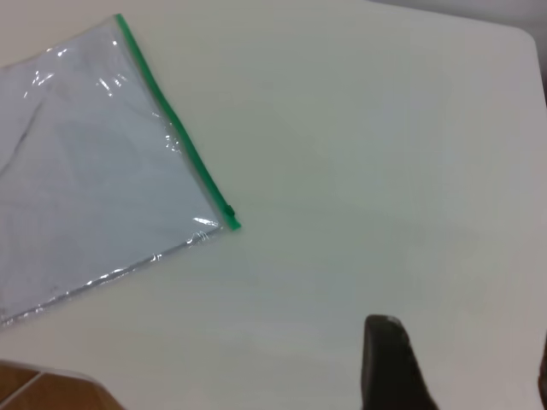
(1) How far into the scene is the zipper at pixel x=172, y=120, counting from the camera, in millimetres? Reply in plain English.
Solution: The zipper at pixel x=172, y=120 sits 606 millimetres from the camera.
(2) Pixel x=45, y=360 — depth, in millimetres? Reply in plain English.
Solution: Relative to the camera, pixel x=45, y=360 sits at a depth of 455 millimetres.
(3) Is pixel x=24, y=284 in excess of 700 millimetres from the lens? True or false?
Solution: False
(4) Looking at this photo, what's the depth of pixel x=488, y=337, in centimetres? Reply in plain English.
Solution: Along the camera's viewing axis, pixel x=488, y=337 is 49.0 centimetres out.
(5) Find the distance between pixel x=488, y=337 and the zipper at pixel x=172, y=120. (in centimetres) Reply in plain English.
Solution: Measured point to point, pixel x=488, y=337 and the zipper at pixel x=172, y=120 are 40.5 centimetres apart.
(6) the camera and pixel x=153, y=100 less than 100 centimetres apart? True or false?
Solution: True
